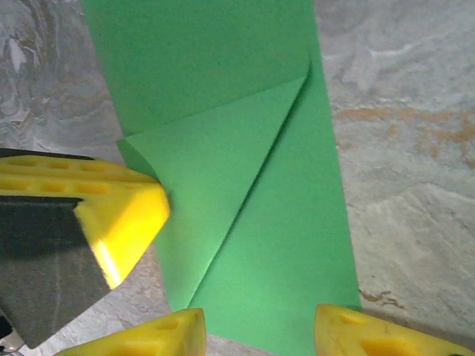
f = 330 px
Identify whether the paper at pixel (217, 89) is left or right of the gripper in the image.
left

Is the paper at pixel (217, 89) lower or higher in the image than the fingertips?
higher

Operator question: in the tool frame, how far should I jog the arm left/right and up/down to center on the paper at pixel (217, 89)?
left by 1.4 cm and up by 5.9 cm

